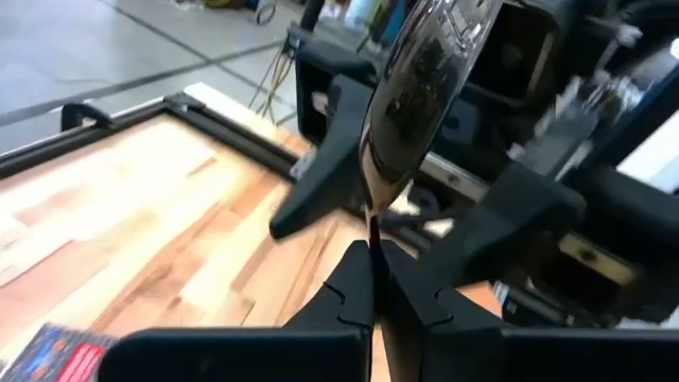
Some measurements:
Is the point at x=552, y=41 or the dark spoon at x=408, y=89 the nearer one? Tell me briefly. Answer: The closer one is the dark spoon at x=408, y=89.
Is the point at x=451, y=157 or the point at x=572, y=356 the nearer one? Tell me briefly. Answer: The closer one is the point at x=572, y=356.
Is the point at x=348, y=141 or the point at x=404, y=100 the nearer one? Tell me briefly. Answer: The closer one is the point at x=404, y=100.
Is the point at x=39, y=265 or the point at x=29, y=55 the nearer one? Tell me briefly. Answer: The closer one is the point at x=39, y=265.
